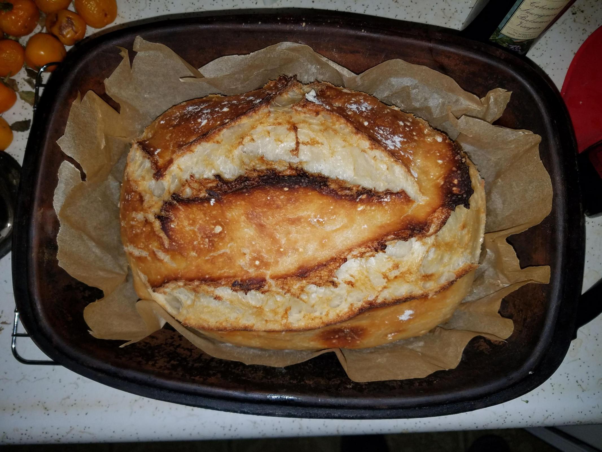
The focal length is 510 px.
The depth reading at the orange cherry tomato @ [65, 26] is 368 millimetres.
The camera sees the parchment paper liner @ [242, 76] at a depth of 326 millimetres.
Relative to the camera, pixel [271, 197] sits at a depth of 286 millimetres.
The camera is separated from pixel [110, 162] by 331 millimetres.
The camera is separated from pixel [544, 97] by 309 millimetres.
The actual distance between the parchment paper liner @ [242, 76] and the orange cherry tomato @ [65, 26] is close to 148 millimetres.
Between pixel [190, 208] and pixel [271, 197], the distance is 49 millimetres.
